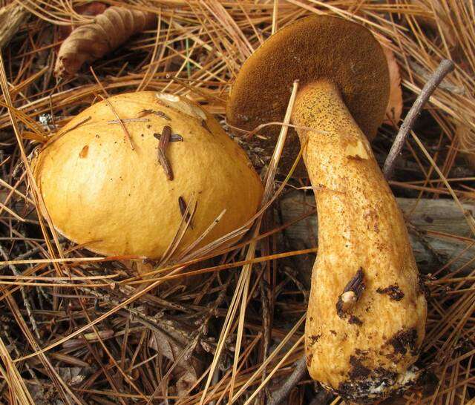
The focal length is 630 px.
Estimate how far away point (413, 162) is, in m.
0.252
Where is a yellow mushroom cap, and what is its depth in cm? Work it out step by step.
Location: (136, 178)
Opposite edges: (35, 176), (258, 178)
Span in the image = sqrt((258 - 35)**2 + (178 - 176)**2) = 223 px
Real span ~ 6.4 cm
Distance = focal length * real span / span in the image = 630 * 6.4 / 223 = 18.1 cm
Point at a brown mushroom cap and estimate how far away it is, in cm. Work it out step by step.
Location: (308, 66)
Opposite edges: (232, 87), (385, 60)
Span in the image = sqrt((385 - 232)**2 + (87 - 60)**2) = 155 px
Real span ~ 5.1 cm
Distance = focal length * real span / span in the image = 630 * 5.1 / 155 = 20.7 cm
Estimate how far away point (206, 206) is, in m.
0.183
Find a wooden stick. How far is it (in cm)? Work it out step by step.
Location: (414, 114)
Opposite edges: (383, 172), (447, 59)
Span in the image = sqrt((447 - 383)**2 + (172 - 59)**2) = 130 px
Real span ~ 4.2 cm
Distance = focal length * real span / span in the image = 630 * 4.2 / 130 = 20.4 cm
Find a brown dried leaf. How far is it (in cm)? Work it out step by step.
Location: (100, 38)
Opposite edges: (54, 67), (151, 12)
Span in the image = sqrt((151 - 54)**2 + (67 - 12)**2) = 112 px
Real span ~ 4.4 cm
Distance = focal length * real span / span in the image = 630 * 4.4 / 112 = 24.8 cm
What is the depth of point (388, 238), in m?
0.179
